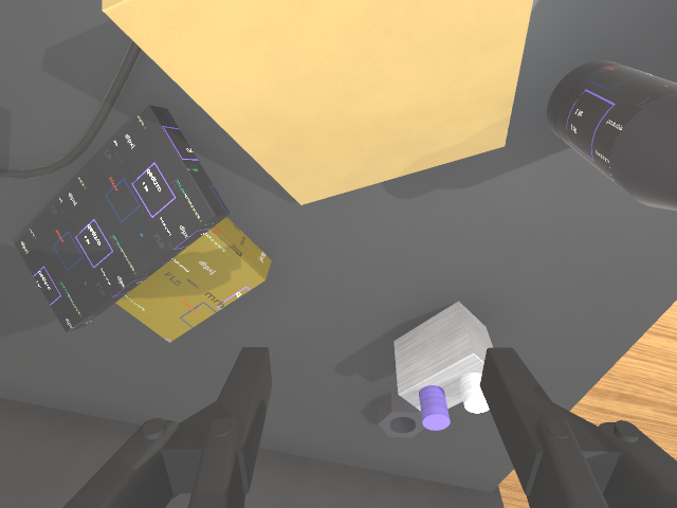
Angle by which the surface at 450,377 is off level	0 deg
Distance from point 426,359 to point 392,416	9.7 cm
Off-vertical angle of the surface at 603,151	0 deg
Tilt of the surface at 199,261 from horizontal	0 deg
